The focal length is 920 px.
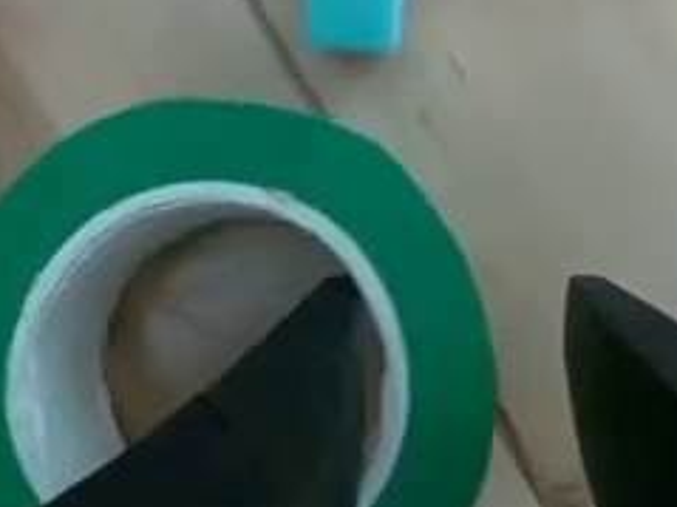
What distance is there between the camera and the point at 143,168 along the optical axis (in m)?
0.11

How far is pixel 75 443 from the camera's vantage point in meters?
0.11

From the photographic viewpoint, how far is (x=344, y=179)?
10.7 centimetres

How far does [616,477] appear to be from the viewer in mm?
91

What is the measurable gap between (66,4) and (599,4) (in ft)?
0.24

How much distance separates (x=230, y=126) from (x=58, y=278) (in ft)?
0.09

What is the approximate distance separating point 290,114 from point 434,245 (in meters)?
0.02

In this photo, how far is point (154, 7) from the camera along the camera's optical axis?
12.8 centimetres

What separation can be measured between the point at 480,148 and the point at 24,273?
60 mm

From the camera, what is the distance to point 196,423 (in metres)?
0.07

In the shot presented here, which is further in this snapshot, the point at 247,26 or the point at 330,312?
the point at 247,26

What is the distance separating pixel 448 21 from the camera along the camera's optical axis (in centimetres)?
12.5

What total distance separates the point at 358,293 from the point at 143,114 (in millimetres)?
33

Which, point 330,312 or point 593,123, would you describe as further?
point 593,123

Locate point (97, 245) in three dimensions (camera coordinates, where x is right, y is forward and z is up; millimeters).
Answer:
(-27, 107, 1)

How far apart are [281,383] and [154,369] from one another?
0.04 m

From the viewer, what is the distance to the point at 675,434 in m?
0.08

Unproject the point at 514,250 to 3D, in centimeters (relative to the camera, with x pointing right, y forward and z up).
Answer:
(2.4, 12.2, 0.1)

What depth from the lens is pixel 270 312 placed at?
11.9 centimetres

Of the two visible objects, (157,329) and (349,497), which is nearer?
(349,497)

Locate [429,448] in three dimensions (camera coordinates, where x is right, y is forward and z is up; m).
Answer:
(0.010, 0.104, -0.021)
